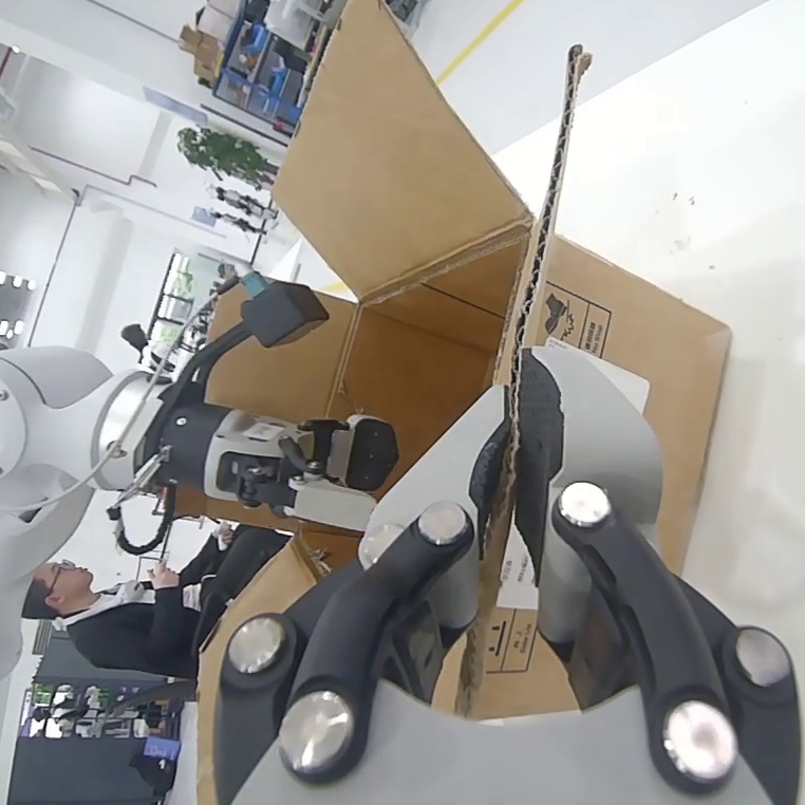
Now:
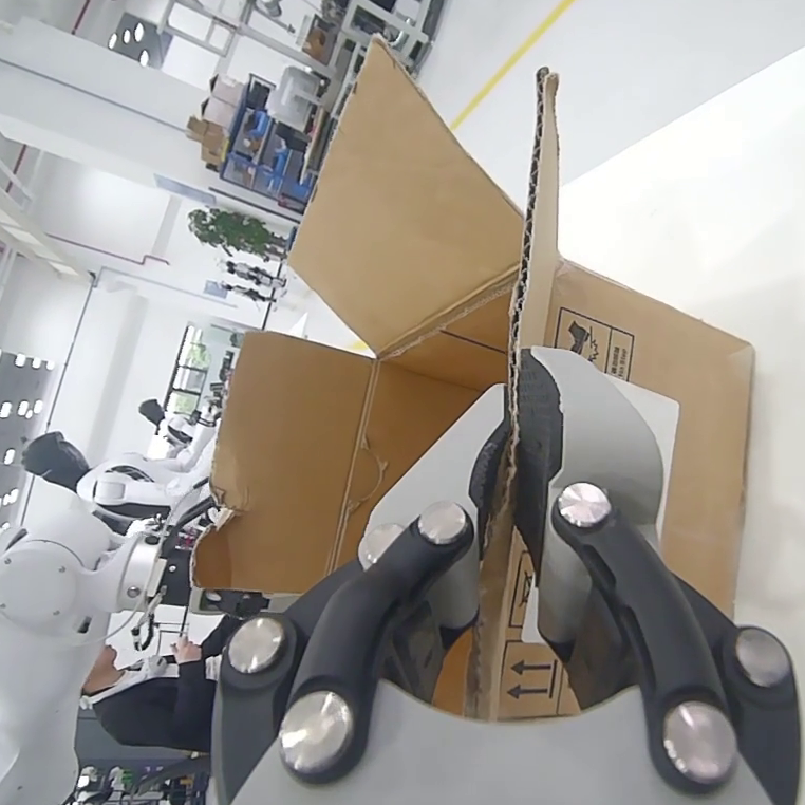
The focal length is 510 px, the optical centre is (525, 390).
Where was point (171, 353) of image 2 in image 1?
[156, 280]
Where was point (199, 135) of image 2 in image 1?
[192, 47]
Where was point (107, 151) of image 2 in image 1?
[94, 59]
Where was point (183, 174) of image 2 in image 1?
[174, 89]
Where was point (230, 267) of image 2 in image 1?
[220, 194]
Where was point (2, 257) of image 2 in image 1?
out of view
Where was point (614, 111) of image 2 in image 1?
[645, 42]
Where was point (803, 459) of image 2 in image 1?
out of view
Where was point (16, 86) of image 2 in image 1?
out of view
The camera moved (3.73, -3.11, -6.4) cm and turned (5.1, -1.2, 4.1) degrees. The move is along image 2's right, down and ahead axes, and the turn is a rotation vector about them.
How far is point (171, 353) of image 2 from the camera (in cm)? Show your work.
Match in image 1: (156, 280)
Lens distortion: too large to triangulate
Depth ~ 632.4 cm
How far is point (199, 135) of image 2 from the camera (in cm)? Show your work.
Match in image 1: (192, 47)
Lens distortion: too large to triangulate
Depth ~ 537.3 cm
